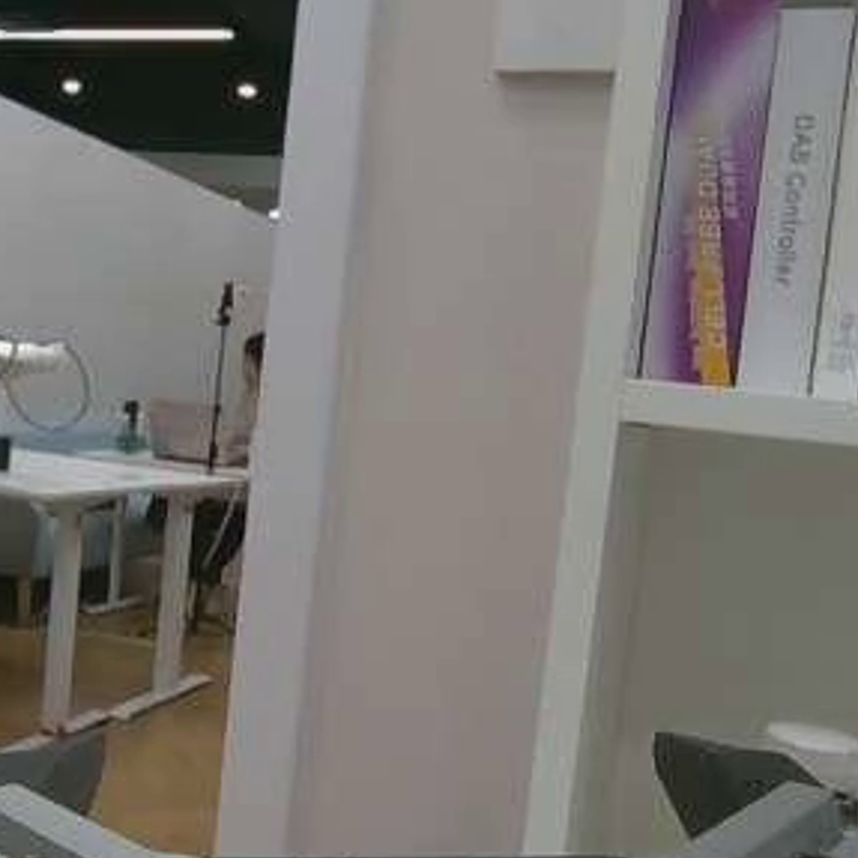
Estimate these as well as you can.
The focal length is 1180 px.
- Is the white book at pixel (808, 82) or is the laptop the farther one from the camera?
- The laptop.
